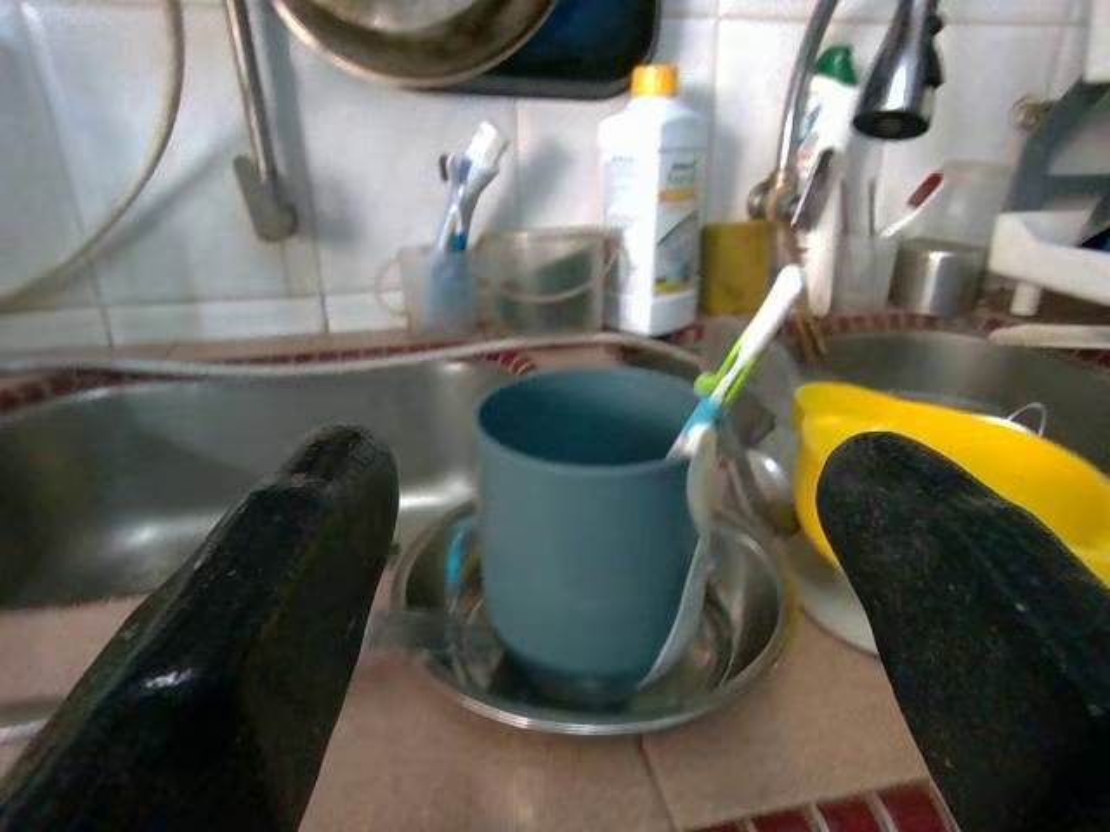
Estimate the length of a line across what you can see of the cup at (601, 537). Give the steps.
True size ~ 7.0 cm
Opposite edges: (477, 537), (696, 537)
Size in pixels = 696 - 477 = 219 px
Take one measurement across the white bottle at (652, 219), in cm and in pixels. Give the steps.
True size ~ 22.6 cm
Opposite edges: (652, 65), (652, 335)
Size in pixels = 335 - 65 = 270 px
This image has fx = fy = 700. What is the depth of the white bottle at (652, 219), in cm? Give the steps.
Depth = focal length * true size / size in pixels = 700 * 22.6 / 270 = 58.6 cm
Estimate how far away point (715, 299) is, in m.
0.704
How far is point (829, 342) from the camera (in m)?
0.689
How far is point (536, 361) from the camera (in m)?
0.574
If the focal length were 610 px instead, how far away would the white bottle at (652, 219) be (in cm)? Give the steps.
Depth = focal length * true size / size in pixels = 610 * 22.6 / 270 = 51.1 cm
